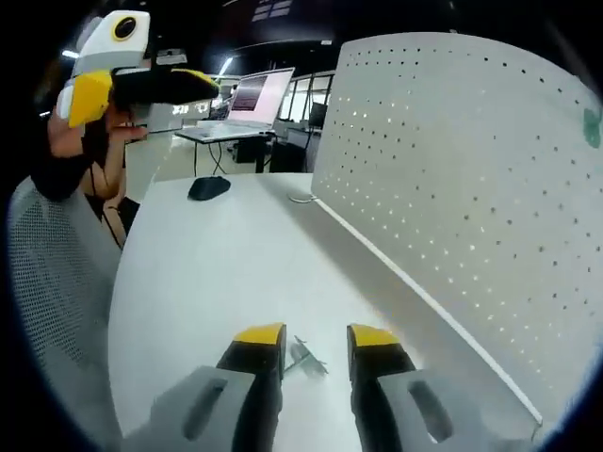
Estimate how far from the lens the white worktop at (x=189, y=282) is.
The depth is 18.8 centimeters.
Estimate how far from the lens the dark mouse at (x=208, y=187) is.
The depth is 35.7 centimeters.
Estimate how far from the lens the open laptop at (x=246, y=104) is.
The depth is 63.9 centimeters.
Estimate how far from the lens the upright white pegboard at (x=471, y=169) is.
The depth is 16.2 centimeters.
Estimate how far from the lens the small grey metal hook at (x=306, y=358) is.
The depth is 14.8 centimeters.
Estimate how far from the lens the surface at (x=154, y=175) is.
The depth is 205.3 centimeters.
